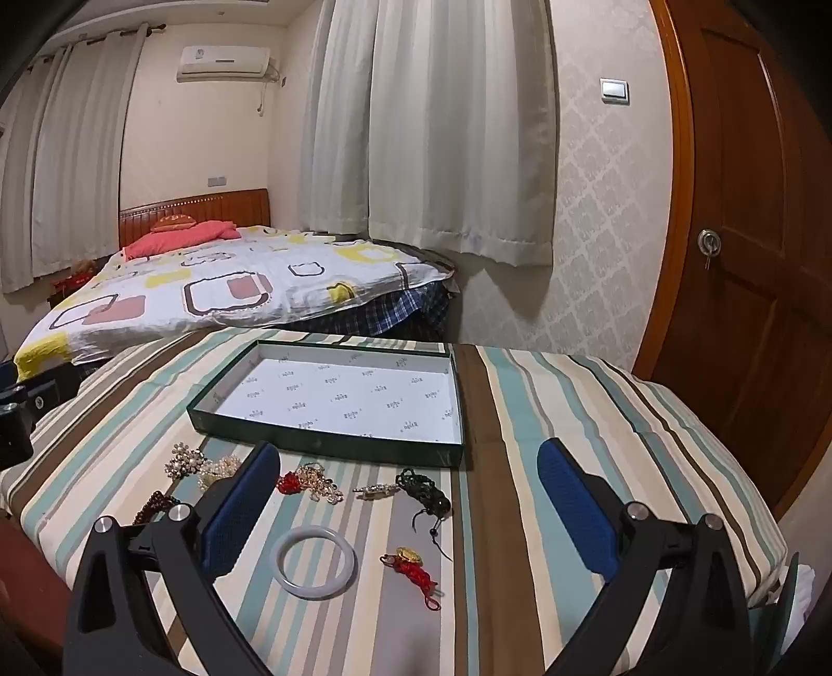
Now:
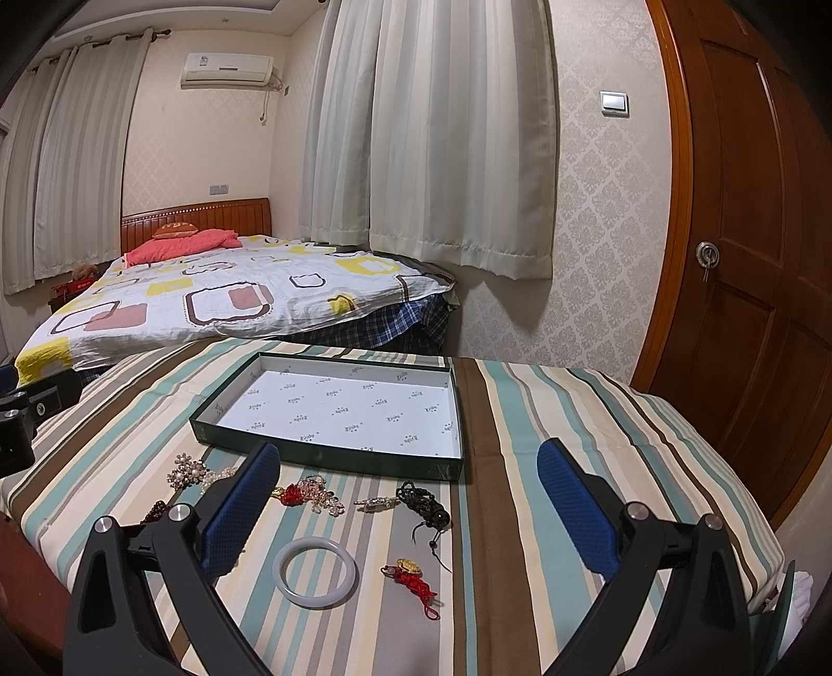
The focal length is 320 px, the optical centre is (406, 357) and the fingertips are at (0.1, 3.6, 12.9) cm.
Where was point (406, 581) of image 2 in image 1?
[406, 570]
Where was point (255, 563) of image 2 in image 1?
[252, 554]
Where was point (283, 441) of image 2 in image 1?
[282, 428]
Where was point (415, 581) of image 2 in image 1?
[415, 570]
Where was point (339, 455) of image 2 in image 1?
[338, 442]
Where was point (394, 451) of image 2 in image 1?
[394, 437]
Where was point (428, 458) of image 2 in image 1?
[428, 444]
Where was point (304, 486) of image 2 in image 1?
[303, 474]
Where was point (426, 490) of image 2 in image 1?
[426, 476]
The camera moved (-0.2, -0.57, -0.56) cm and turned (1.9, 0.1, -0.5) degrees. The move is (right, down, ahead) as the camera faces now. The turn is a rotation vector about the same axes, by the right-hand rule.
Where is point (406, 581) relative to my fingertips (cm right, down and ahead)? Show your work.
In image 1: (406, 570)
Lens distortion: too large to triangulate
Depth by eye ≈ 21.3 cm
Right of the camera ≈ 0.0 cm
Down from the camera ≈ 18.2 cm
Offset = (right, down, depth) - fingertips = (0.0, 18.2, 21.3) - (0.1, 3.6, 12.9) = (-0.1, 14.6, 8.4) cm
Between the fingers? no
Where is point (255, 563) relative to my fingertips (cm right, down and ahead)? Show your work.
In image 1: (252, 554)
Lens distortion: too large to triangulate
Depth by eye ≈ 21.2 cm
Right of the camera ≈ -13.2 cm
Down from the camera ≈ 17.9 cm
Offset = (right, down, depth) - fingertips = (-13.2, 17.9, 21.2) - (0.1, 3.6, 12.9) = (-13.3, 14.3, 8.3) cm
Between the fingers? no
